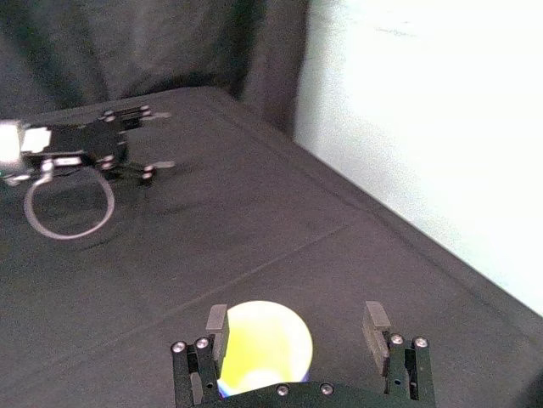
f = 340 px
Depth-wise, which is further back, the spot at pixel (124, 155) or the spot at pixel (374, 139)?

spot at pixel (374, 139)

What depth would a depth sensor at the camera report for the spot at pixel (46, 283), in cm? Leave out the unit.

36.2

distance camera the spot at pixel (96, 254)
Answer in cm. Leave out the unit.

39.7

